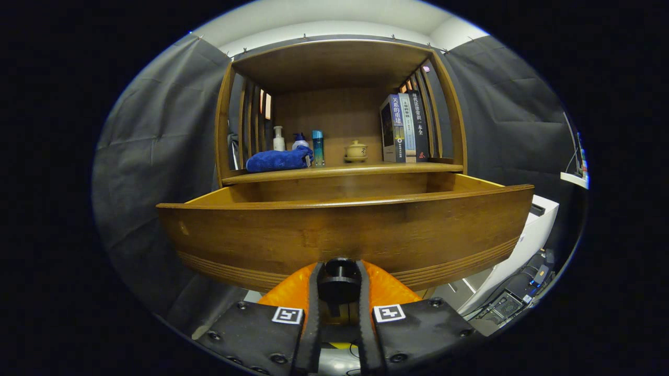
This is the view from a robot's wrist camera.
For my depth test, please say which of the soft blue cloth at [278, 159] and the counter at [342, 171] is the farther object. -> The soft blue cloth.
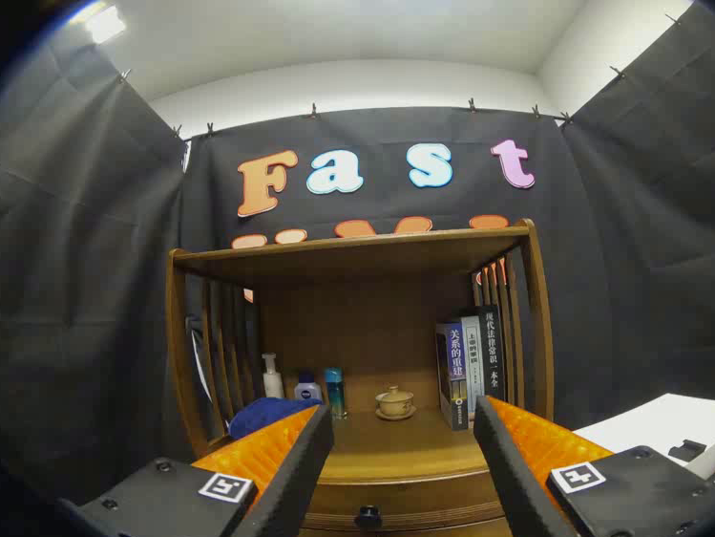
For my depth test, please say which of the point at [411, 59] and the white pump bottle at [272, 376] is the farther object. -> The point at [411, 59].
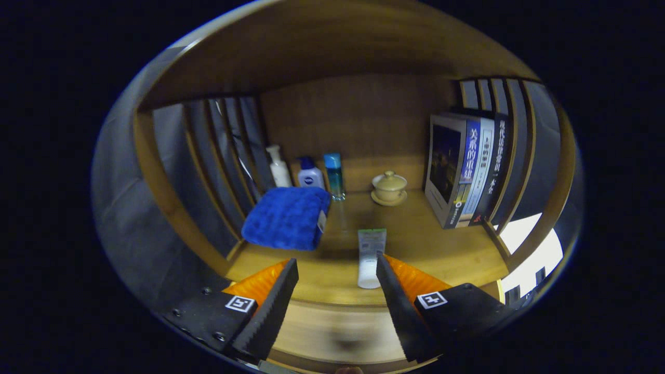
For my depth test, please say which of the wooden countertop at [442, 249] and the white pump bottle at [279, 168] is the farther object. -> The white pump bottle.
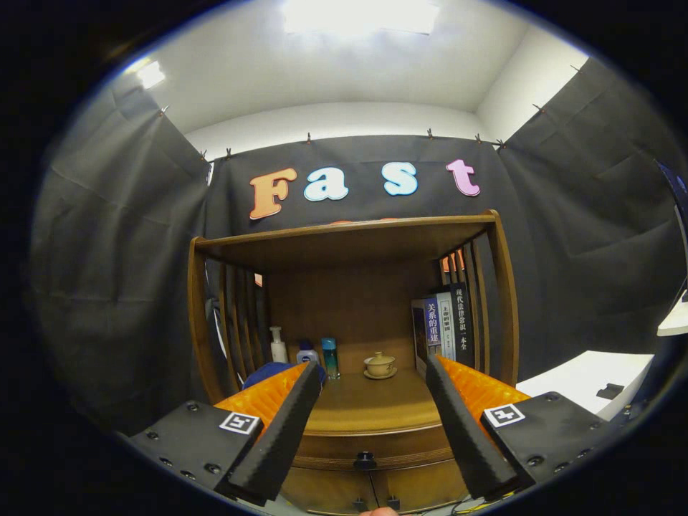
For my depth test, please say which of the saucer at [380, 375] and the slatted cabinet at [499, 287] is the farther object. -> The saucer.
